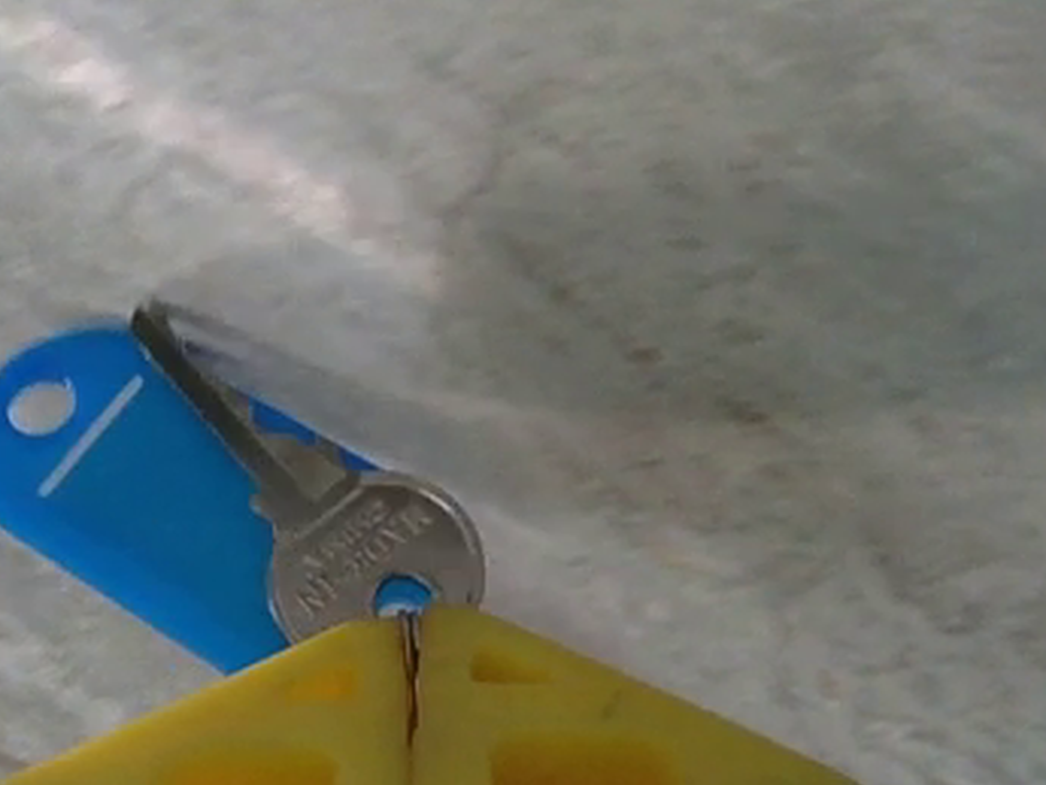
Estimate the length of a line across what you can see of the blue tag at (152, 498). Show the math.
Real span ≈ 1.7 cm
Edges: (68, 568), (220, 442)
Span in pixels = √((220 − 68)² + (568 − 442)²) = 197 px
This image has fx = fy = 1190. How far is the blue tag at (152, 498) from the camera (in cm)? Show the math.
Distance = focal length × real span ÷ span in pixels = 1190 × 1.7 ÷ 197 = 10.3 cm
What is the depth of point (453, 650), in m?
0.083
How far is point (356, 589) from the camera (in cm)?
9.9
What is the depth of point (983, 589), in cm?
10.0
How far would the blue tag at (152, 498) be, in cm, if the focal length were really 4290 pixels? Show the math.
Distance = focal length × real span ÷ span in pixels = 4290 × 1.7 ÷ 197 = 37.0 cm
